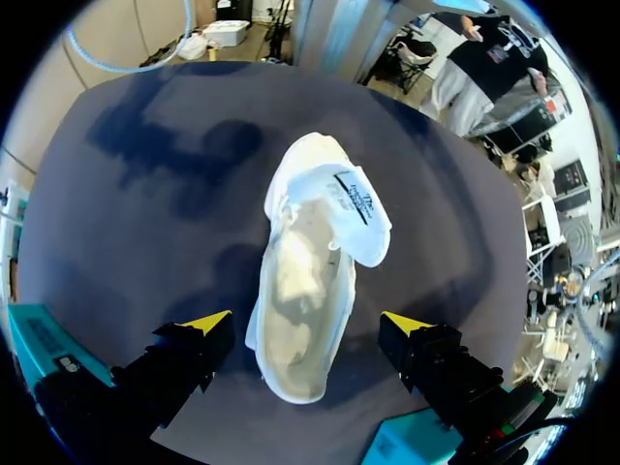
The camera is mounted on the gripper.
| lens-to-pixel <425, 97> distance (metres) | 0.988 |
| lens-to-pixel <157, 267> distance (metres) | 0.212 |
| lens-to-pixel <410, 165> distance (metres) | 0.319 |
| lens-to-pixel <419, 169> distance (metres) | 0.322 |
